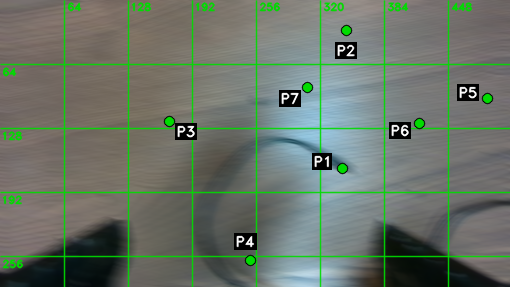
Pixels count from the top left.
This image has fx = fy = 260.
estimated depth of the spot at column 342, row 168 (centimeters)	30.9
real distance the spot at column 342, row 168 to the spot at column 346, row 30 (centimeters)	16.7
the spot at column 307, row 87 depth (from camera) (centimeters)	31.3
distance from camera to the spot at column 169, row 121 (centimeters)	32.3
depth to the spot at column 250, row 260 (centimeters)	31.5
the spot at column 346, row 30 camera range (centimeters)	31.1
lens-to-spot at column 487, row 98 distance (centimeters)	30.0
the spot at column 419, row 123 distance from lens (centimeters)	30.4
